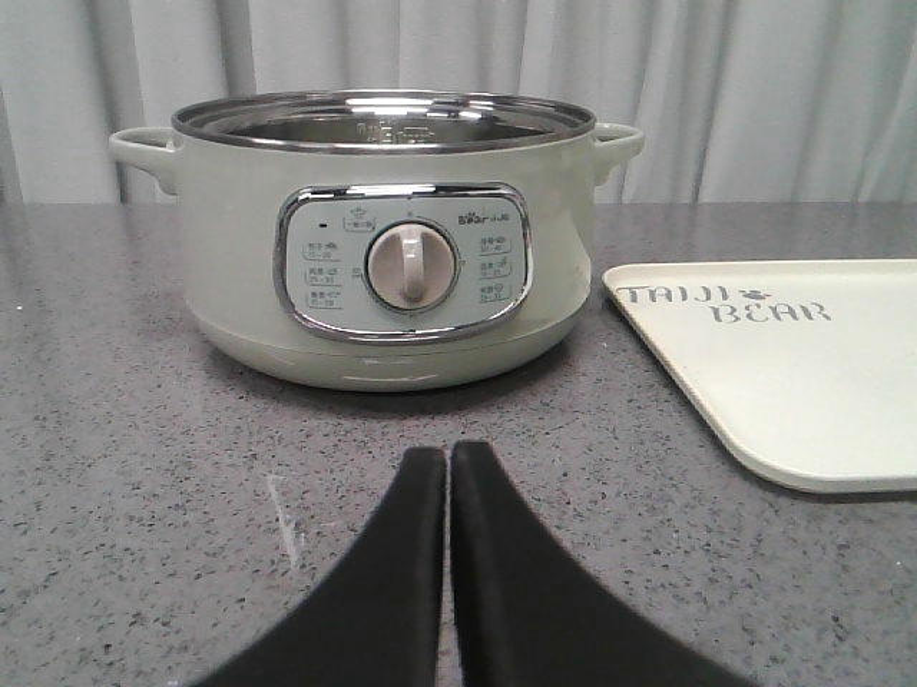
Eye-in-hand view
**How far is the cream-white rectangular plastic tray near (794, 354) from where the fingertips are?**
14.3in.

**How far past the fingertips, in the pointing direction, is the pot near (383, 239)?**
7.8in.

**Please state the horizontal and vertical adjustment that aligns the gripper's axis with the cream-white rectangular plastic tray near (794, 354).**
8.4in to the right, 4.1in down.

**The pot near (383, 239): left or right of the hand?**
Left.

